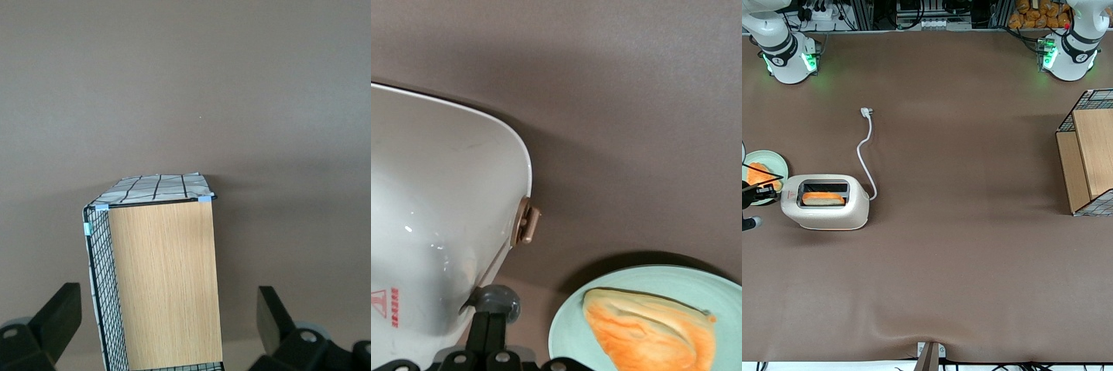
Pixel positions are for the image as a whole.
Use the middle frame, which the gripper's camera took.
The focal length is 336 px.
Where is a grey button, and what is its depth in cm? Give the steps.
Location: (495, 302)
Edge pixels: (476, 293), (519, 309)
Span in the image = sqrt((519 - 476)**2 + (309 - 293)**2) = 46 px
Actual span ~ 2.3 cm
Depth = focal length * actual span / span in the image = 336 * 2.3 / 46 = 16.8 cm
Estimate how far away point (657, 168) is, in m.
0.257
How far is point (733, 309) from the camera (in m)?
0.277
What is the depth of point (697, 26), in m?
0.217
